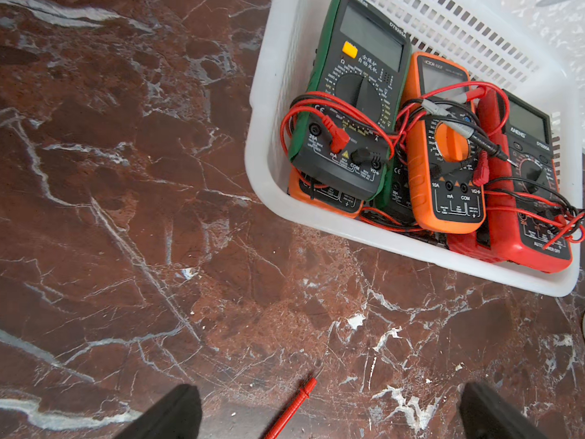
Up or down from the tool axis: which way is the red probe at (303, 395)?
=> Down.
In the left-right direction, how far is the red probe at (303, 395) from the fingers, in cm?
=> 2.5 centimetres to the left.
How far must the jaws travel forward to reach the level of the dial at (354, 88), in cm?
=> Around 19.2 centimetres.
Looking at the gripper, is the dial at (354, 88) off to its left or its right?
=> Right.
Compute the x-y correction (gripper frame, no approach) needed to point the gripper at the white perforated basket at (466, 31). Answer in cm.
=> 15.0 centimetres to the right, 14.6 centimetres up.
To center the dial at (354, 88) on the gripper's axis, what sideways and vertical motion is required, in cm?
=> 2.1 centimetres to the right, 9.2 centimetres up.
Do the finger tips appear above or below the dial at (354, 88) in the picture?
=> Below.
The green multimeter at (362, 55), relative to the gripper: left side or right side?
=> Right.
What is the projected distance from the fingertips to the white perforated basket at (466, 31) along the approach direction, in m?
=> Around 0.302 metres.
